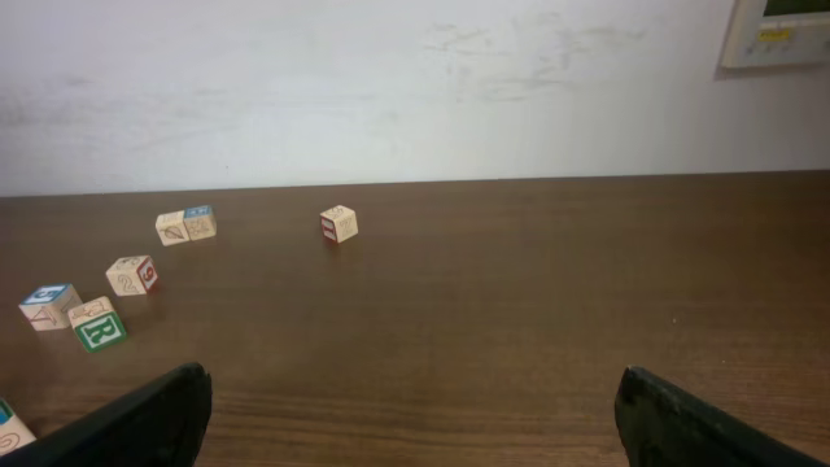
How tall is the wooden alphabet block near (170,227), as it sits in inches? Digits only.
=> 1.3
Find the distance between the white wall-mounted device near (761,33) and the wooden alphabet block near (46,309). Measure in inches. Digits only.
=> 32.4
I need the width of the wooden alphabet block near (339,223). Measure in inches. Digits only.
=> 1.7
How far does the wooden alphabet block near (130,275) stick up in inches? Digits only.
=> 1.2
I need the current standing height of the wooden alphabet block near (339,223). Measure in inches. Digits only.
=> 1.2
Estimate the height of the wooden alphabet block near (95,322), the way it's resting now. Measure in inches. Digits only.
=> 1.2
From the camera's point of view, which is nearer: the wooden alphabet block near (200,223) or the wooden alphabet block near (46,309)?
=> wooden alphabet block near (46,309)
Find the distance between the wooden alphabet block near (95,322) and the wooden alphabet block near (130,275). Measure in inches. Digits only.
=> 2.9
